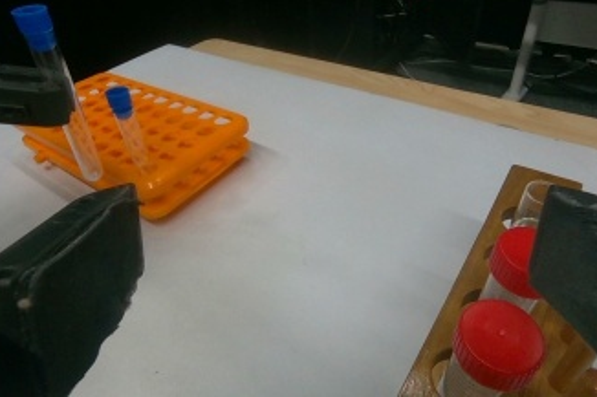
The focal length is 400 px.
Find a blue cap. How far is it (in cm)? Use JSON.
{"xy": [32, 15], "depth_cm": 20.0}
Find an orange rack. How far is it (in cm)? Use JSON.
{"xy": [193, 130], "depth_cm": 36.3}
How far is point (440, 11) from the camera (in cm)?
184.7
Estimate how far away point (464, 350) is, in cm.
10.3
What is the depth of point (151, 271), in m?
0.298
